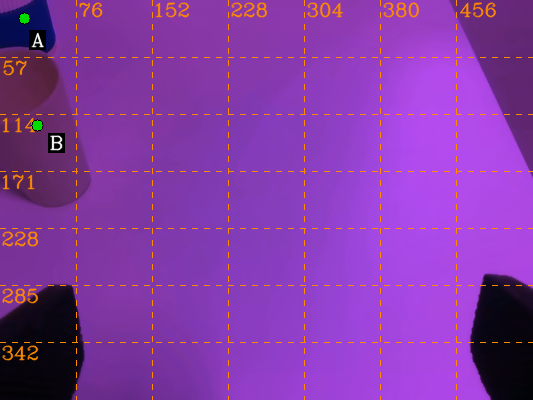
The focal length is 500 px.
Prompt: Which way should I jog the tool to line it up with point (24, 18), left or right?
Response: Left, that's it.

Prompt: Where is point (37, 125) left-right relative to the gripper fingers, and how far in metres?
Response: About 0.147m left, I think.

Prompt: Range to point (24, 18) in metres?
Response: It's roughly 0.431m from the lens.

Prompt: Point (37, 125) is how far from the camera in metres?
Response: Around 0.321m.

